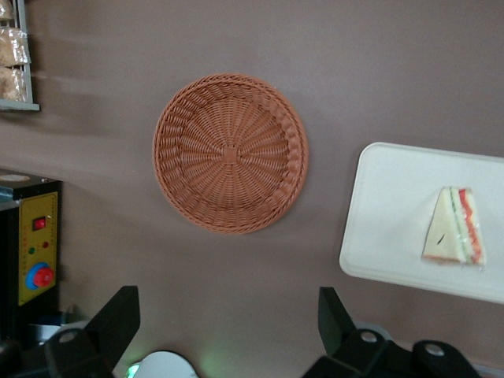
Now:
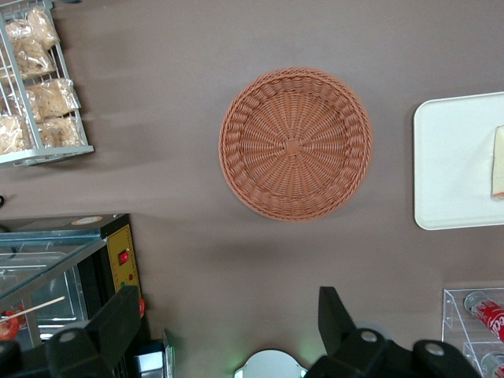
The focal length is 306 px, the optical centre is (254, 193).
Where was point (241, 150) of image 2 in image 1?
[180, 145]
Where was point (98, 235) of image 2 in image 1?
[10, 195]
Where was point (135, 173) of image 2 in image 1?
[76, 143]
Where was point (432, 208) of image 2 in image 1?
[360, 253]
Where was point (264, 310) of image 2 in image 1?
[173, 312]
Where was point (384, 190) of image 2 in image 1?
[316, 222]
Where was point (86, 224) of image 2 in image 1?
[6, 182]
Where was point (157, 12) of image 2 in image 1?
out of view
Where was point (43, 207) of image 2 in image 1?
out of view
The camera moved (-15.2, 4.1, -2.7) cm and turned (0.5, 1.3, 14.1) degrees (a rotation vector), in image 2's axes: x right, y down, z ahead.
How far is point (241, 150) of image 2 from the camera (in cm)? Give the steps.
Match in image 1: (180, 145)
Lens distortion: small
With the camera's turn undone = (180, 145) rotated by (-0.5, -1.3, -14.1) degrees = (164, 168)
Shift in x = 164 - 241 = -77 px
Pixels from centre = 164 - 254 = -90 px
Depth = (focal length * move right - pixels from centre * move ahead) / shift = (306 * (-15.2) - (-90) * (-2.7)) / (-77) = (-4651.2 - 243) / (-77) = -4894.2 / (-77) = 63.6 cm
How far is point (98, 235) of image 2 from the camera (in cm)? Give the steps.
Match in image 1: (10, 195)
Lens distortion: small
With the camera's turn undone = (10, 195) rotated by (-0.5, -1.3, -14.1) degrees = (7, 259)
Shift in x = 7 - 98 = -91 px
Pixels from centre = 7 - 254 = -247 px
Depth = (focal length * move right - pixels from centre * move ahead) / shift = (306 * (-15.2) - (-247) * (-2.7)) / (-91) = (-4651.2 - 666.9) / (-91) = -5318.1 / (-91) = 58.4 cm
